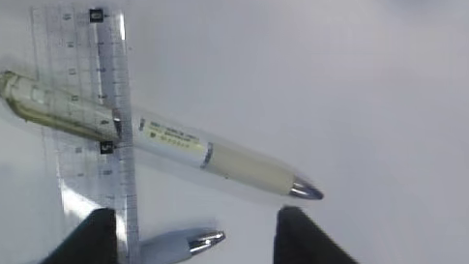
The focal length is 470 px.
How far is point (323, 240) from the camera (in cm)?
9.9
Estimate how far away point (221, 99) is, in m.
0.199
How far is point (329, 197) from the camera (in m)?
0.213
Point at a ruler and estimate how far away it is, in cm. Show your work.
Pixel: (78, 40)
Endpoints: (60, 187), (134, 181)
Span in the image = √((134 − 60)² + (187 − 181)²) = 74 px
Real span ≈ 3.0 cm
Depth = focal length × real span / span in the image = 470 × 3.0 / 74 = 19.1 cm
